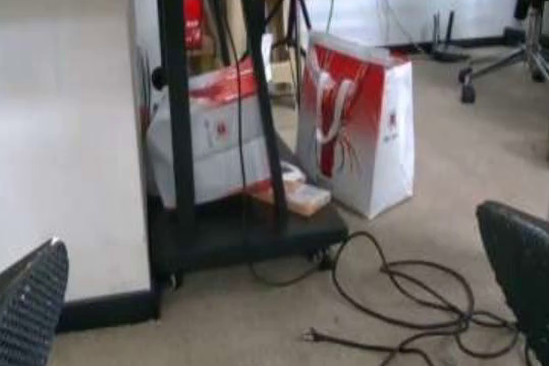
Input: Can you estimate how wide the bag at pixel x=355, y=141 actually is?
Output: Probably around 0.30 m.
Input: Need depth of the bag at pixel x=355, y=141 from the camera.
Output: It's about 1.23 m away.
